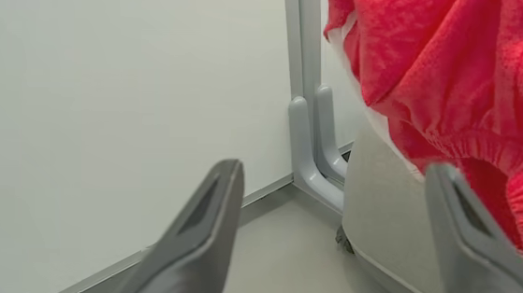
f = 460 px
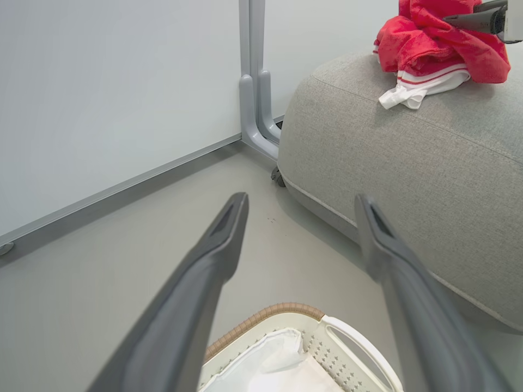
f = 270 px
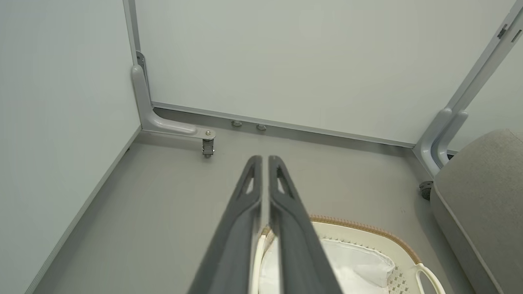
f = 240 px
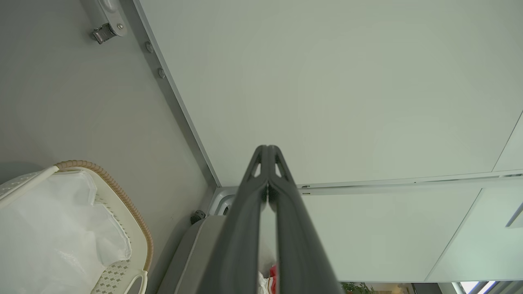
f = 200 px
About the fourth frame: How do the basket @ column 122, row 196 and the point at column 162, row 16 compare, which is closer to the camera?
Should be the basket @ column 122, row 196.

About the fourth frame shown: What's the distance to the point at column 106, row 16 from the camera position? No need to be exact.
Estimated at 46 centimetres.

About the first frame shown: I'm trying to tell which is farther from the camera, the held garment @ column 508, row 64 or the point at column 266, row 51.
It would be the point at column 266, row 51.

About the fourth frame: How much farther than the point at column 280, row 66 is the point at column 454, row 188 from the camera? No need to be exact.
16 centimetres farther.

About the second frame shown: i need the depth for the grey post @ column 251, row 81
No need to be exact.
Around 67 centimetres.

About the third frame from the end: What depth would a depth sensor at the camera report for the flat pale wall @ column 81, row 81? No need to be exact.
Its depth is about 45 centimetres.

